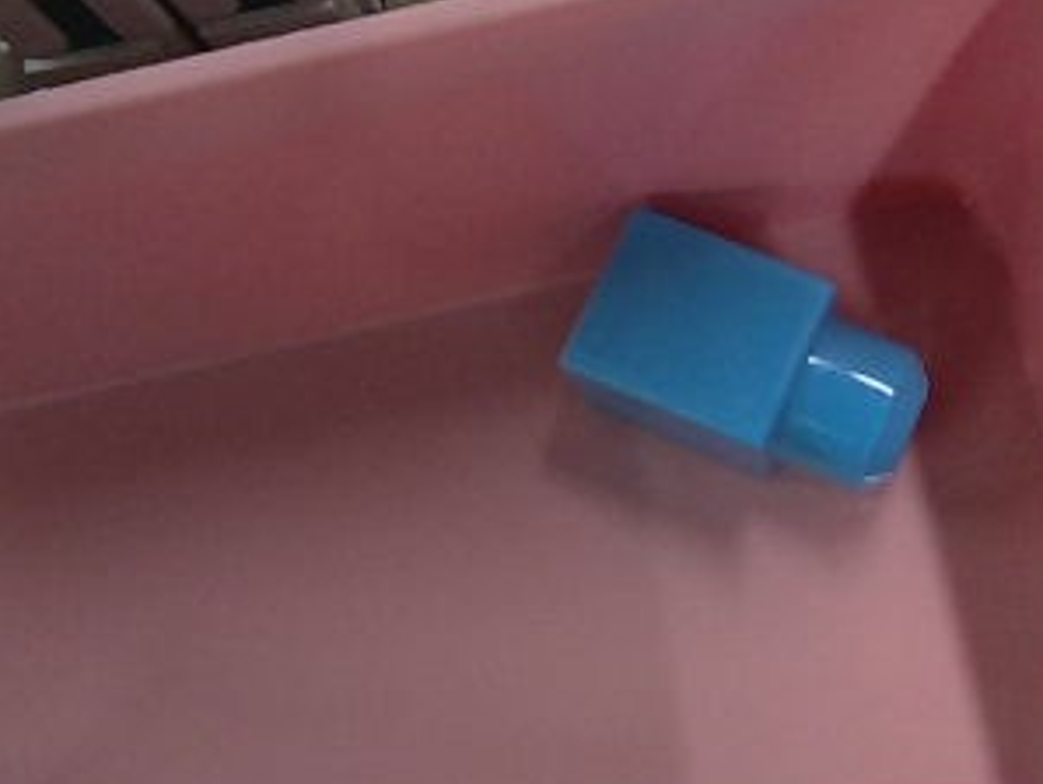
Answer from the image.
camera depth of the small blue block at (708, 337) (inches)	10.6
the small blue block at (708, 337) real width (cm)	3.3
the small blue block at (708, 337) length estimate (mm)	58
